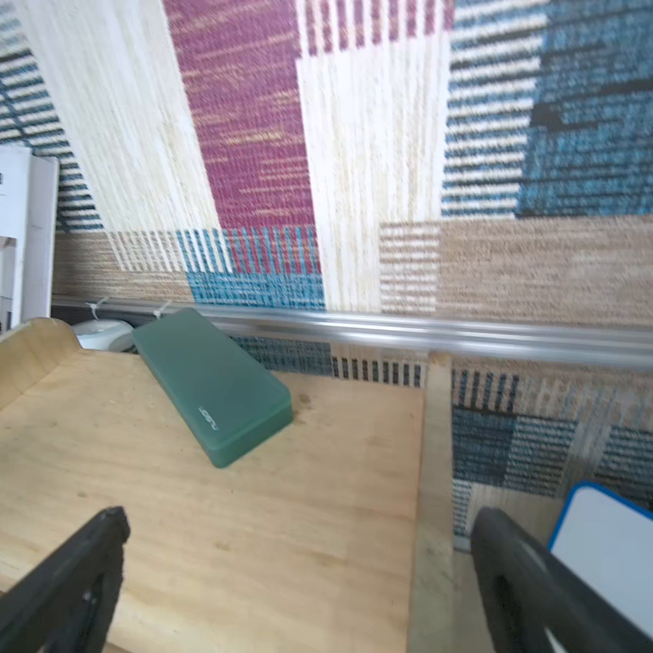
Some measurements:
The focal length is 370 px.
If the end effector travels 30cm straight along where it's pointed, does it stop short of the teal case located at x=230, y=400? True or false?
false
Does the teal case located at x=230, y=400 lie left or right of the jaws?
left
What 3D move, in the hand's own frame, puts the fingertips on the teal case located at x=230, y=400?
left: 5.4cm, down: 8.5cm, forward: 16.2cm
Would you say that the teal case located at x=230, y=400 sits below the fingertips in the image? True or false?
false
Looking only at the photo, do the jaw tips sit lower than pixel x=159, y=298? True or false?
true
